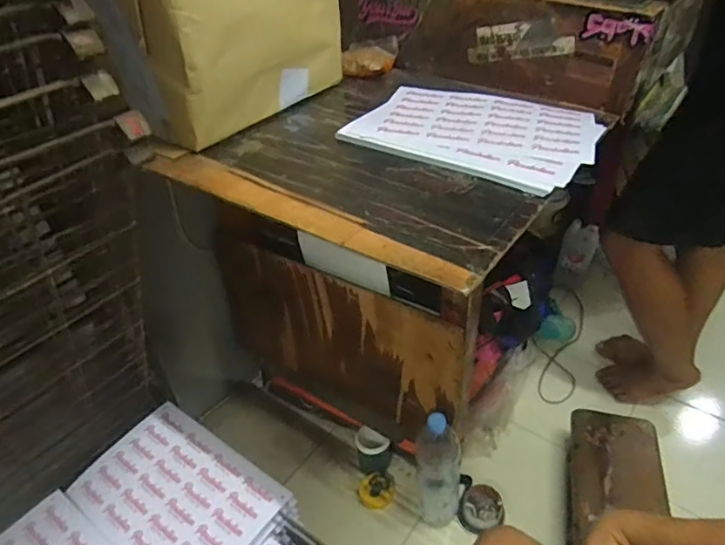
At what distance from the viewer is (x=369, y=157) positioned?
29.44 inches

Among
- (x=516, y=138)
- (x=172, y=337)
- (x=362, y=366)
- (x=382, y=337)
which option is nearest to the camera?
(x=516, y=138)

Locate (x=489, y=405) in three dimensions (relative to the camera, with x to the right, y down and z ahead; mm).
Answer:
(308, 324, 1240)

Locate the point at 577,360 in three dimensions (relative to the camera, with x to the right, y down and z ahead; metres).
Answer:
(0.600, 0.246, 1.419)

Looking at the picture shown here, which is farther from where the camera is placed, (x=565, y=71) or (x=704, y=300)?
(x=704, y=300)

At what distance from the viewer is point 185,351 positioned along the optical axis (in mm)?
1209

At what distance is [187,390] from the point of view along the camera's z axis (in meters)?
1.236

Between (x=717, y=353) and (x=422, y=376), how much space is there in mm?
1079

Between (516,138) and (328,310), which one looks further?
(328,310)

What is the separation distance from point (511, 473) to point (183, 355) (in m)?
0.797

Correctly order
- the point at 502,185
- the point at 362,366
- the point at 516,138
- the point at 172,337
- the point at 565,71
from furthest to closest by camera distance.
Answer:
the point at 172,337
the point at 362,366
the point at 565,71
the point at 516,138
the point at 502,185

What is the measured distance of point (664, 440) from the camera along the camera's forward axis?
1301 millimetres

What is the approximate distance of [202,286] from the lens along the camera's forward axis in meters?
1.174

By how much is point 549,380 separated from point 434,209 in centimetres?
92.9

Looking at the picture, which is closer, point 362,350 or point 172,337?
point 362,350

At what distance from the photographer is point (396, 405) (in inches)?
42.34

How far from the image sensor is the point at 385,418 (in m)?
1.132

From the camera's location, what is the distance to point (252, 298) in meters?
1.148

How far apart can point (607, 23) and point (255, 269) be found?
757 millimetres

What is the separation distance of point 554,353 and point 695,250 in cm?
45.6

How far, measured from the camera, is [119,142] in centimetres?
46.0

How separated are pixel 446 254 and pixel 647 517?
31.3cm

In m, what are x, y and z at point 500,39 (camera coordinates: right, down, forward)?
(0.239, -0.400, 0.899)
